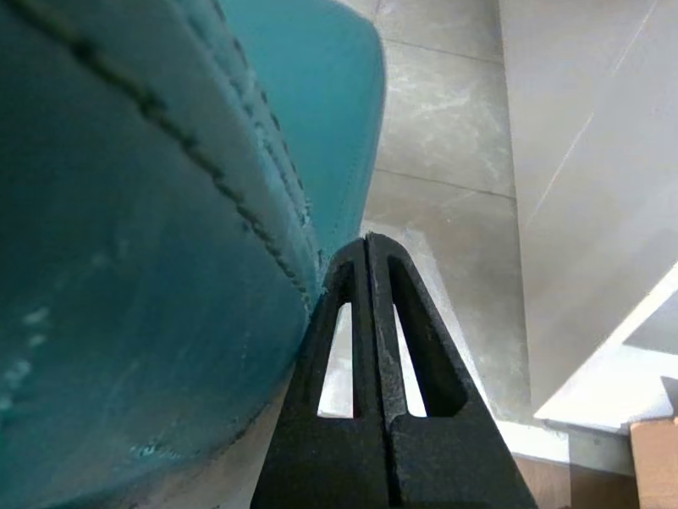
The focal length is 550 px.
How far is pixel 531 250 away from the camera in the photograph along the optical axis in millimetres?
1082

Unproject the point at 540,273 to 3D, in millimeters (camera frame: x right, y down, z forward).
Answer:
(365, 34, 997)

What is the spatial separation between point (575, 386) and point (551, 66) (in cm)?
76.6

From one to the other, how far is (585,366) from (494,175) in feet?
2.243

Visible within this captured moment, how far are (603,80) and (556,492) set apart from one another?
66.1 cm

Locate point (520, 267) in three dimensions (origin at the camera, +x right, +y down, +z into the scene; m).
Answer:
(0.372, 0.027, 1.129)

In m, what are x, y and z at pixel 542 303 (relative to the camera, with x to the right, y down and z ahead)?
(0.353, 0.086, 0.952)

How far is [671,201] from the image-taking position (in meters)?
0.616

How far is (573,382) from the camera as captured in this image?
747 mm

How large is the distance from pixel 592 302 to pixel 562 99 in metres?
0.505

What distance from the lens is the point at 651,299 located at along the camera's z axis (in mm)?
599

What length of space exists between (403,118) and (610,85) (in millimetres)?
614

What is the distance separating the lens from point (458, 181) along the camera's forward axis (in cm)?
128.0

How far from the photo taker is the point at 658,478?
0.707 m

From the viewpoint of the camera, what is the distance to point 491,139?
4.619 ft

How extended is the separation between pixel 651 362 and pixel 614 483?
19.9 cm

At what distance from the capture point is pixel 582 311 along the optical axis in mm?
775

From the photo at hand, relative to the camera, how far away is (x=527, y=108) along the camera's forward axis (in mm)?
1325
